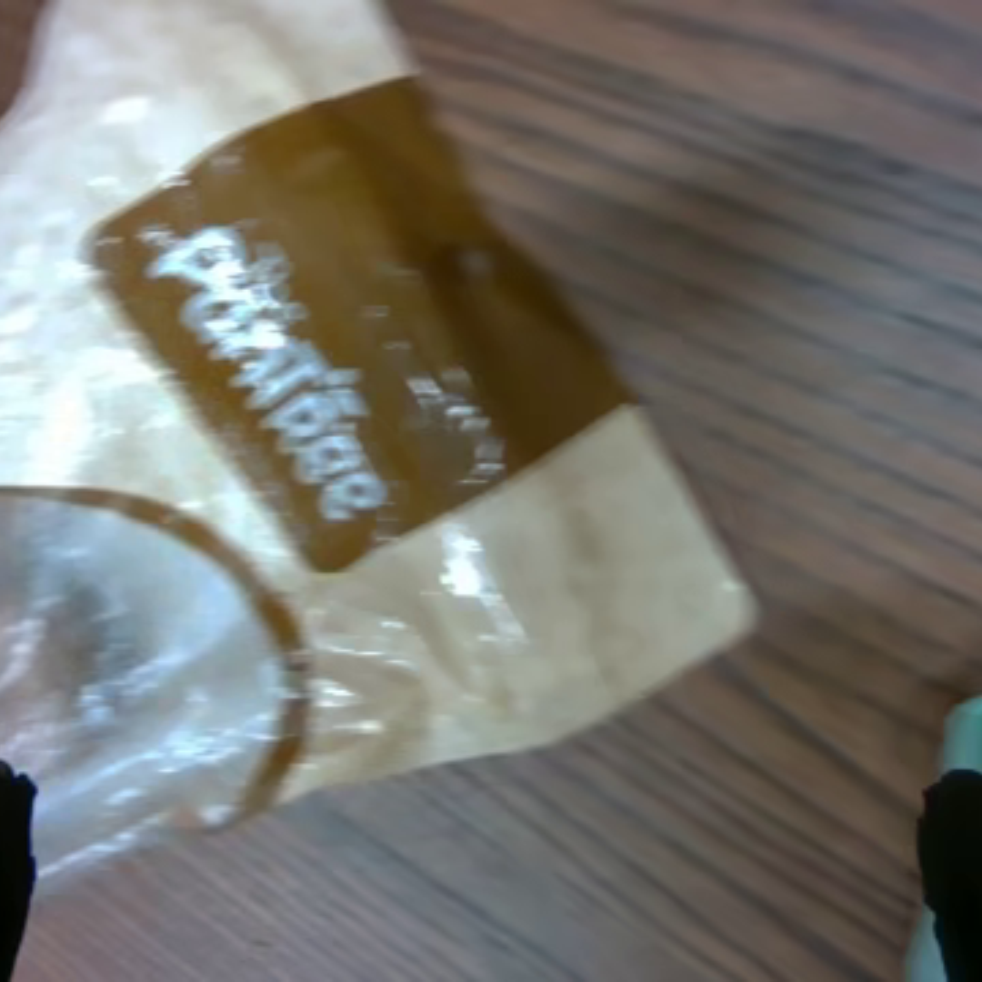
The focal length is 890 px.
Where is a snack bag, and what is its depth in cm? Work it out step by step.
Position in the image: (208, 527)
Endpoints: (21, 96), (216, 823)
Apparent size = √((216 − 21)² + (823 − 96)²) = 753 px
Physical size ≈ 13.2 cm
Depth = focal length × physical size ÷ apparent size = 890 × 13.2 ÷ 753 = 15.6 cm
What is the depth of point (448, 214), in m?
0.149
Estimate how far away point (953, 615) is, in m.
0.146
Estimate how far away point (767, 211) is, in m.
0.144
